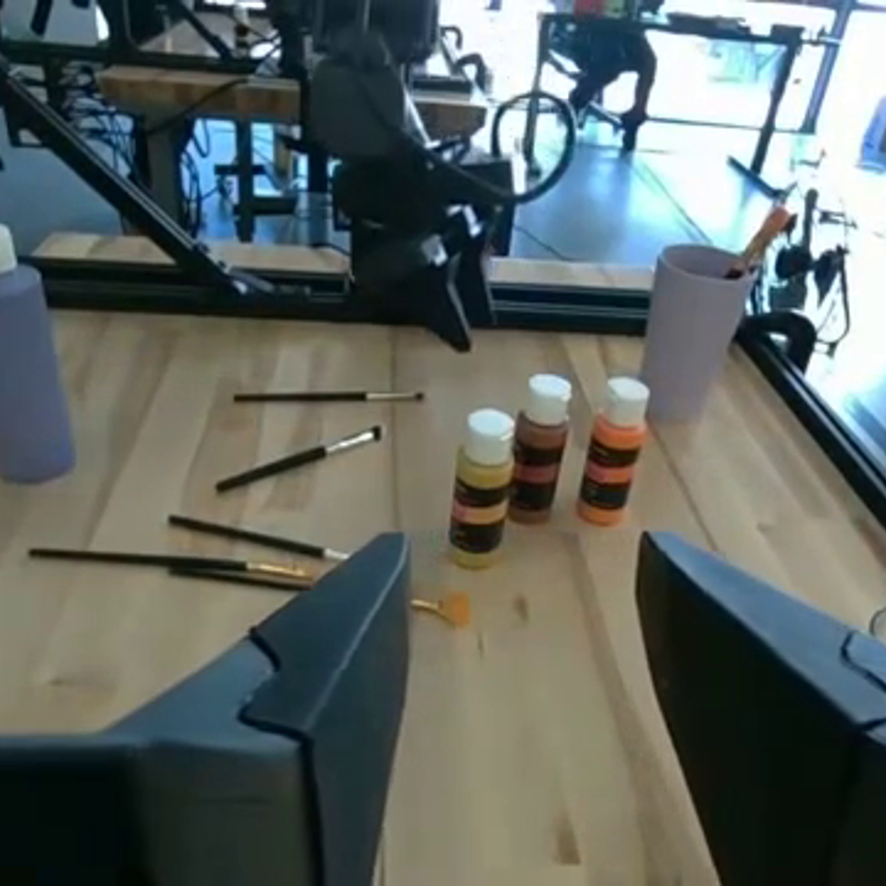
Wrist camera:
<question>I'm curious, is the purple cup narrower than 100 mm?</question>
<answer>yes</answer>
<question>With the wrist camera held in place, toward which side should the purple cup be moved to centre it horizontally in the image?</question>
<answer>left</answer>
